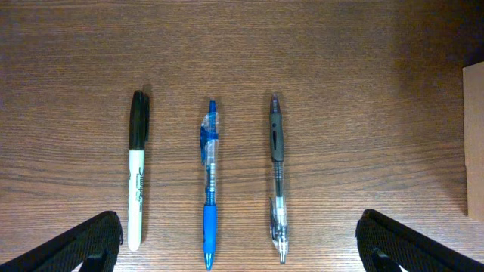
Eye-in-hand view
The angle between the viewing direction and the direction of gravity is 1 degree.
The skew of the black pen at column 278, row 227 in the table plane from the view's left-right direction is 87 degrees.
